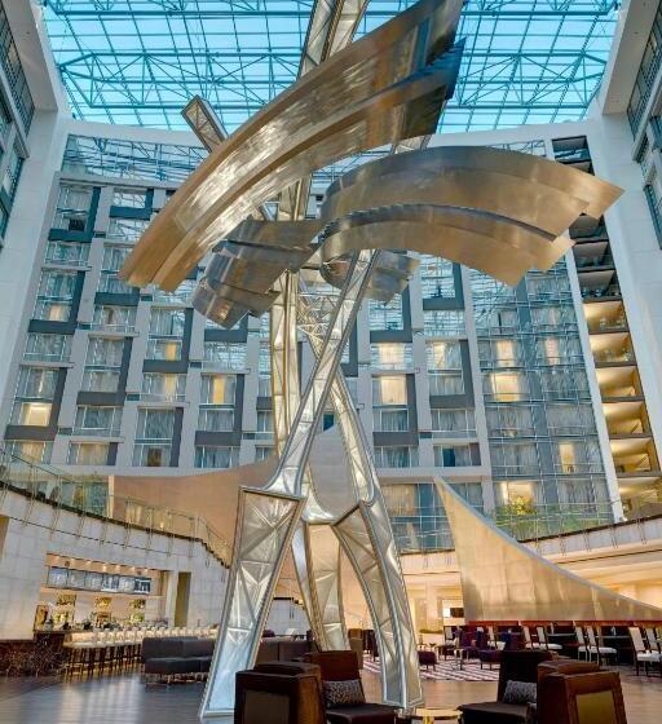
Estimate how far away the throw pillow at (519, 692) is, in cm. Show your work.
Edge pixels: (503, 692), (536, 692)
Actual span ≈ 33.8 cm
Apparent span = 536 - 503 = 33 px
Focal length ≈ 630 px
Depth = focal length × actual span / apparent span = 630 × 33.8 / 33 = 645.3 cm
